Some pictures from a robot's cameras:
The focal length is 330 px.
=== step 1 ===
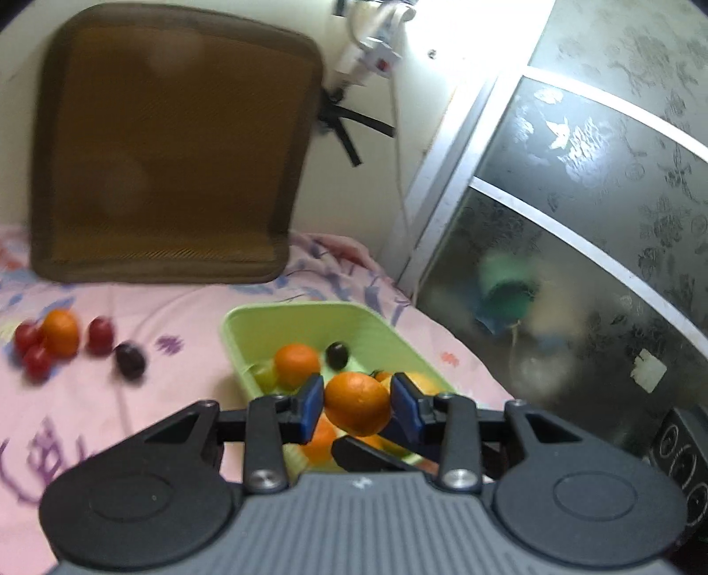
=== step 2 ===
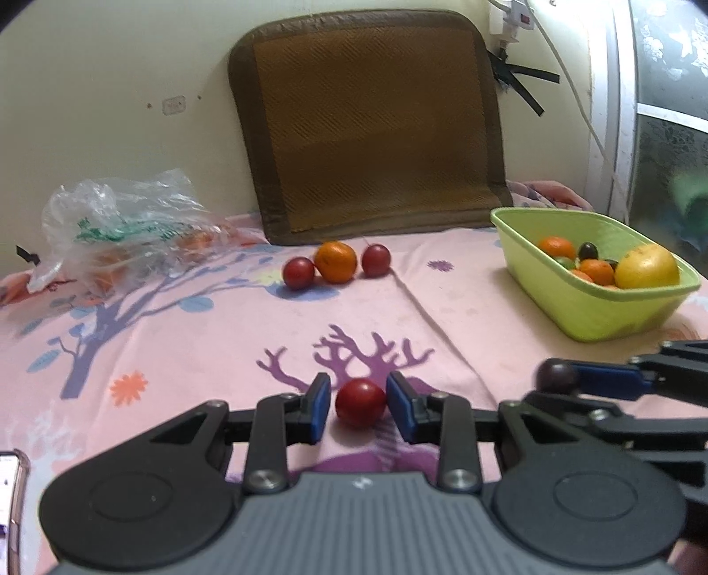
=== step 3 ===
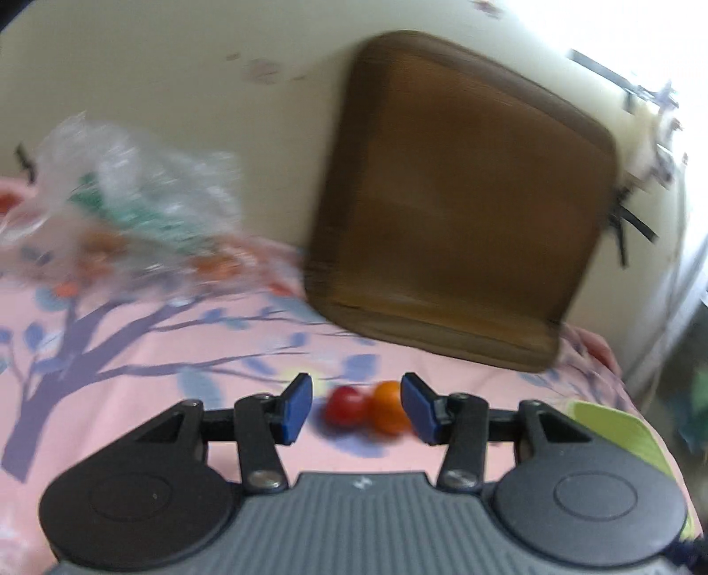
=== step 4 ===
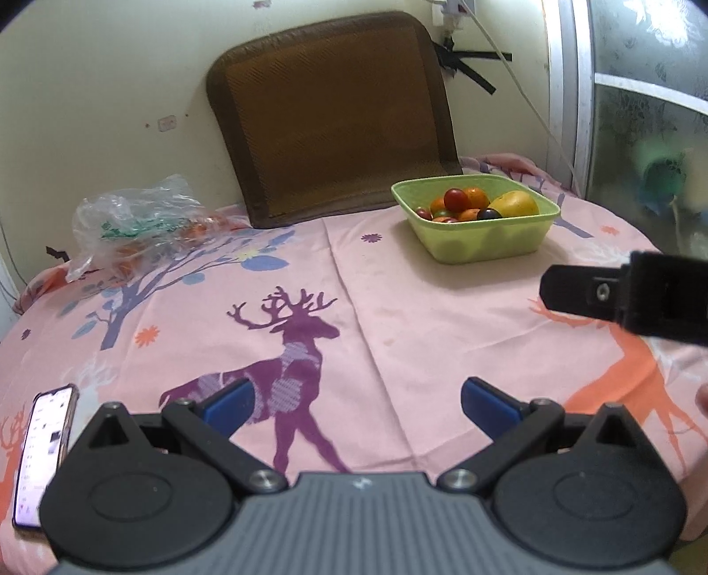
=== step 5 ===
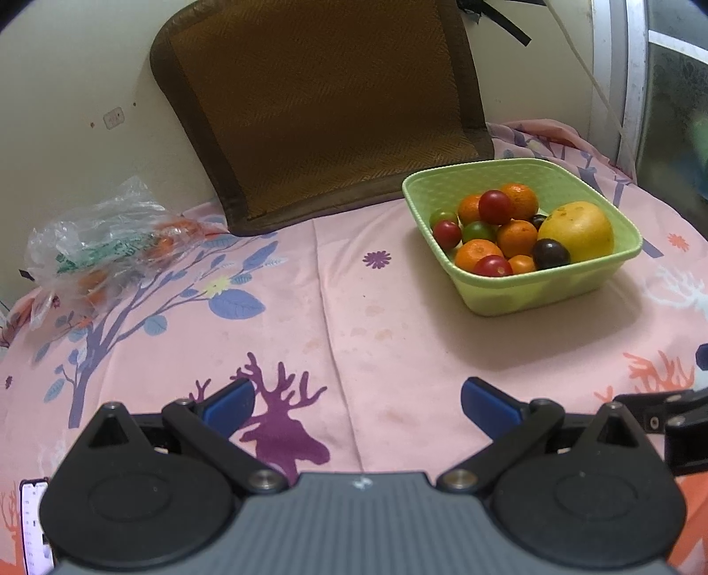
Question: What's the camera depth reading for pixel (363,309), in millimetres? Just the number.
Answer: 258

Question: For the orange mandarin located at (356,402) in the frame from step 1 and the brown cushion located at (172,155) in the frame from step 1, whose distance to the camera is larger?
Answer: brown cushion

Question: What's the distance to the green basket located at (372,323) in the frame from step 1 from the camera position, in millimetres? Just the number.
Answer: 352

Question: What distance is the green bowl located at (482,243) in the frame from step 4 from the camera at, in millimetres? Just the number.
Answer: 314

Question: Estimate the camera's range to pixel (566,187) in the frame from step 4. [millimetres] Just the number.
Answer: 610

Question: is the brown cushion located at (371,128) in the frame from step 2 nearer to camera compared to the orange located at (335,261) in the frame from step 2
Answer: Nope.

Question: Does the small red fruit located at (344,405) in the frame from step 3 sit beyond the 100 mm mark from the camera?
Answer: Yep.

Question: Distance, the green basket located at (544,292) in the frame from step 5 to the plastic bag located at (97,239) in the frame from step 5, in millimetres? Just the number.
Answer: 484

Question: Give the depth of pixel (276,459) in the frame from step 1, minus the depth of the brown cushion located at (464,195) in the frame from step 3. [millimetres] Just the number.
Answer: -273

